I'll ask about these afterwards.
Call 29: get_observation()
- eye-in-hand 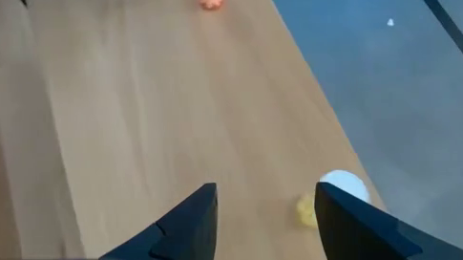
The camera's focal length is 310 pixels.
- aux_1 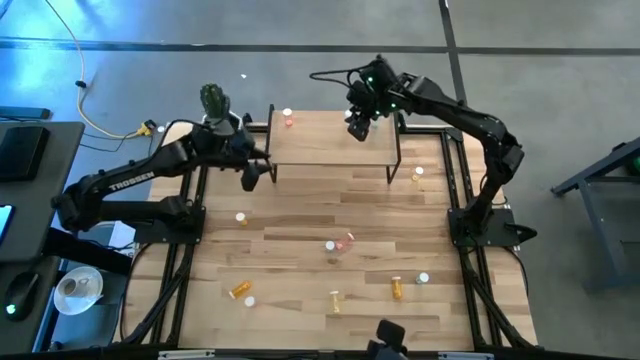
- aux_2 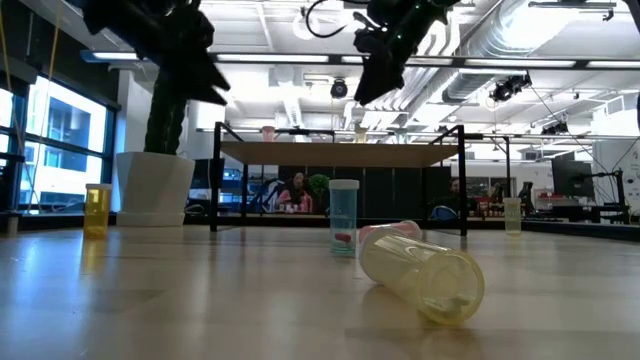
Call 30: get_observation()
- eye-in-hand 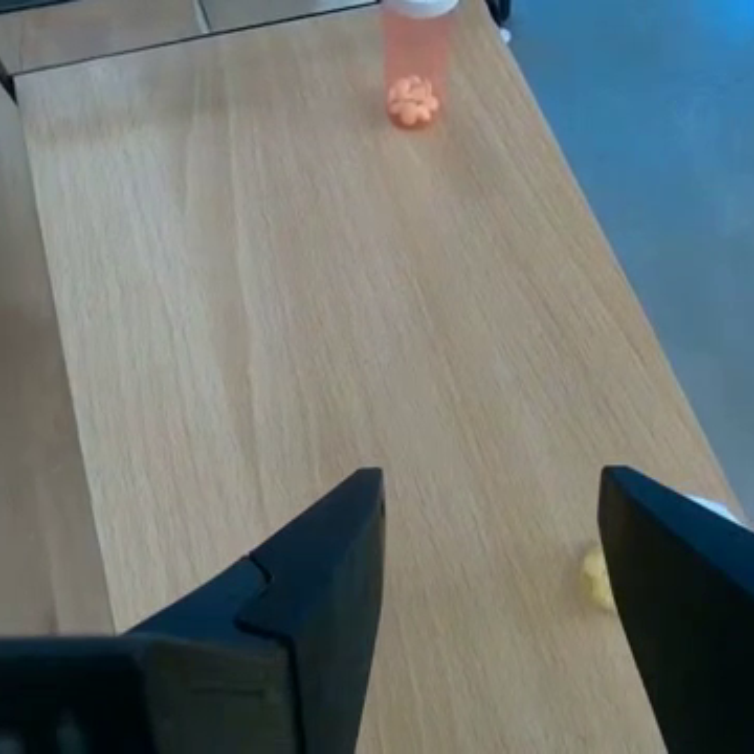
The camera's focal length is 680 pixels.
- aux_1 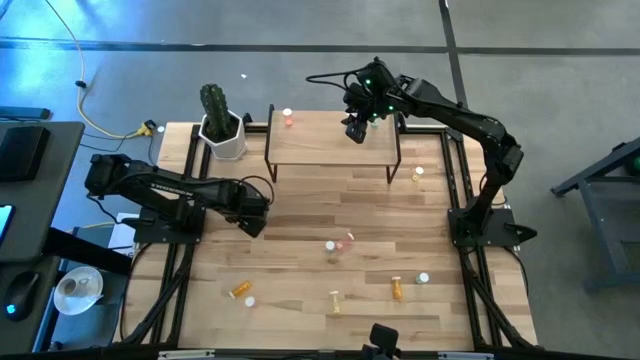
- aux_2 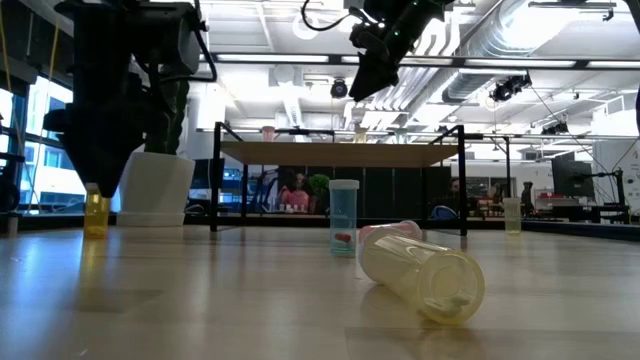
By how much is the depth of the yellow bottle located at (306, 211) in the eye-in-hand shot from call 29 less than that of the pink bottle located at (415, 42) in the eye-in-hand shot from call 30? 0.03 m
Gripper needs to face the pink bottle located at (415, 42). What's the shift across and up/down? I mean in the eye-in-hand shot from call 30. 0.02 m left and 0.08 m up
